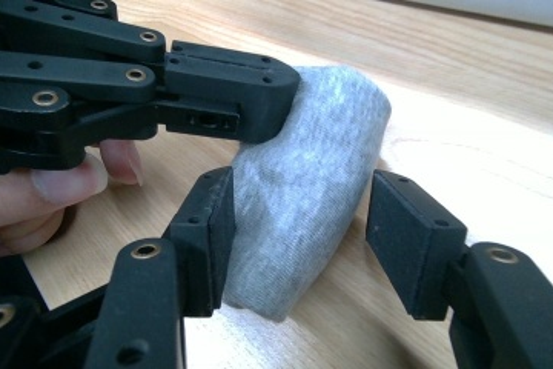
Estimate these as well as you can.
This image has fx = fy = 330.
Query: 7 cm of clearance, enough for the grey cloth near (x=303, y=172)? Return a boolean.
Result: true
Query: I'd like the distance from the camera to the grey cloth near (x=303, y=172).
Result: 10 cm
